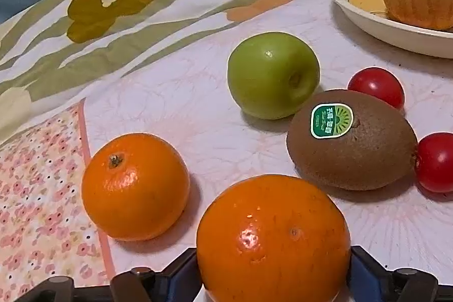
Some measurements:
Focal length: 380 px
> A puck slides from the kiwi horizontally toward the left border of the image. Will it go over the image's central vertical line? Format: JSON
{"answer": "yes"}
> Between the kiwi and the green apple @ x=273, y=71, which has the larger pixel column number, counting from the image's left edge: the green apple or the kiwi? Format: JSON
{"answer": "the kiwi"}
